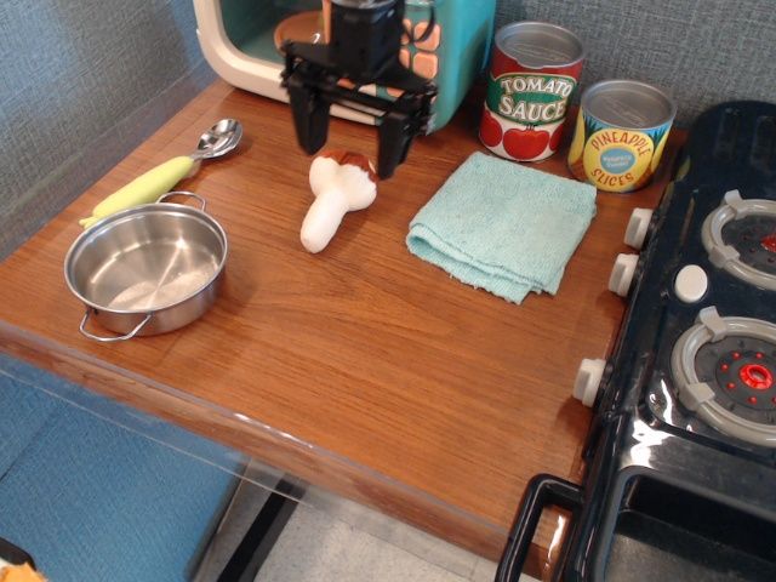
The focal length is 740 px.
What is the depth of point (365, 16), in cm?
39.7
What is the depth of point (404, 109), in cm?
44.1
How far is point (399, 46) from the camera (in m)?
0.456
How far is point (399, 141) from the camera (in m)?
0.448
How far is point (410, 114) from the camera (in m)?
0.440
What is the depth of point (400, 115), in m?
0.438
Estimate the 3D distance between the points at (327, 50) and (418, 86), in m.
0.064
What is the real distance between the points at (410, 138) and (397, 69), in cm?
4.7
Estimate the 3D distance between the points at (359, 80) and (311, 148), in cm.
7.1
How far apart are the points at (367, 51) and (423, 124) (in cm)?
5.5
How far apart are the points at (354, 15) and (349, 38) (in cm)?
2.1
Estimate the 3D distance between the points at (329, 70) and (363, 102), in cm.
2.8
